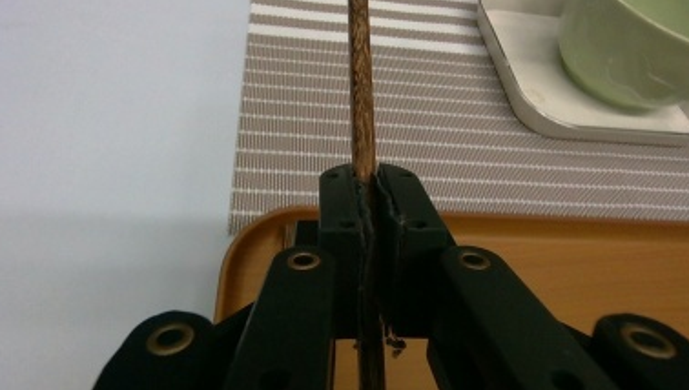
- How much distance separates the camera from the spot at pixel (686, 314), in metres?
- Maybe 0.194 m.
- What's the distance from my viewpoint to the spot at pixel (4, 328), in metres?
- The depth is 0.143 m.
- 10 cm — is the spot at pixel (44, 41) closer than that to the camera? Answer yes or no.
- No
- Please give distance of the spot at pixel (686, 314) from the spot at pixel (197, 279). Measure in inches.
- Around 8.9 in.
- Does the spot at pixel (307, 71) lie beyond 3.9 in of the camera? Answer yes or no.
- Yes
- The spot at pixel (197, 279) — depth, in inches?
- I'd estimate 6.6 in.
